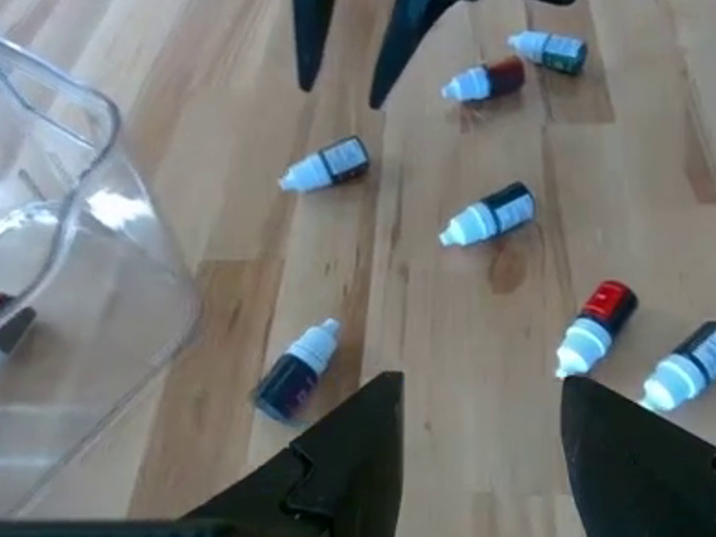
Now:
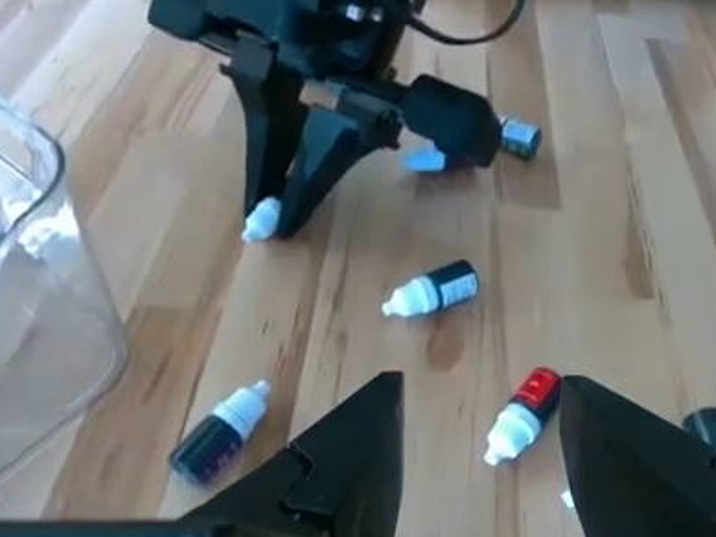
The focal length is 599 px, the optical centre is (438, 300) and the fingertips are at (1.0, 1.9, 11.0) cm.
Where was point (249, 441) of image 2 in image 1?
[323, 376]
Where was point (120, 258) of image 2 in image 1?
[185, 218]
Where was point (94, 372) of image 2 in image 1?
[172, 326]
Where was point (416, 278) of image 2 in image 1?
[472, 206]
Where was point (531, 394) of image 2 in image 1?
[598, 307]
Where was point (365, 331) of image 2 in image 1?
[425, 262]
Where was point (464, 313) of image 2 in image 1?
[523, 236]
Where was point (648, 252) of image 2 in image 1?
[712, 156]
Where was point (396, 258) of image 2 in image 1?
[449, 188]
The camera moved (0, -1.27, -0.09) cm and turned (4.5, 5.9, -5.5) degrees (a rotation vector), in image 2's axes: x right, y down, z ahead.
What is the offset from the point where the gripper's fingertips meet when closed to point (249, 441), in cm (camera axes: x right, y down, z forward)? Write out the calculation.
In image 1: (323, 376)
Lens distortion: small
With the camera's turn undone = (323, 376) rotated by (-4.5, -5.9, 5.5) degrees = (246, 412)
Shift in y = 412 − 441 = -29 px
Pixels from centre = 412 − 300 = 112 px
Depth = (focal length × move down − pixels from centre × move ahead) / shift = (599 × (-1.27) − 112 × (-0.09)) / (-29) = (-760.73 − (-10.08)) / (-29) = -750.65 / (-29) = 25.9 cm
Right of the camera = (x − centre x) × depth / focal length = (249 − 438) × 25.9 / 599 = -8.2 cm
Down from the camera = (y − centre y) × depth / focal length = (441 − 300) × 25.9 / 599 = 6.1 cm
From the fingertips = (right, down, depth) − fingertips = (-8.2, 6.1, 25.9) − (1.0, 1.9, 11.0) = (-9.2, 4.2, 14.9) cm
Between the fingers? no
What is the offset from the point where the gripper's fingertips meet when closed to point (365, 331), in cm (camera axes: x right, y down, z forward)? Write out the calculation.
In image 1: (425, 262)
Lens distortion: small
With the camera's turn undone = (425, 262) rotated by (-4.5, -5.9, 5.5) degrees = (365, 305)
Shift in y = 305 − 331 = -26 px
Pixels from centre = 305 − 300 = 5 px
Depth = (focal length × move down − pixels from centre × move ahead) / shift = (599 × (-1.27) − 5 × (-0.09)) / (-26) = (-760.73 − (-0.45)) / (-26) = -760.28 / (-26) = 29.2 cm
Right of the camera = (x − centre x) × depth / focal length = (365 − 438) × 29.2 / 599 = -3.6 cm
Down from the camera = (y − centre y) × depth / focal length = (331 − 300) × 29.2 / 599 = 1.5 cm
From the fingertips = (right, down, depth) − fingertips = (-3.6, 1.5, 29.2) − (1.0, 1.9, 11.0) = (-4.6, -0.4, 18.2) cm
Between the fingers? no
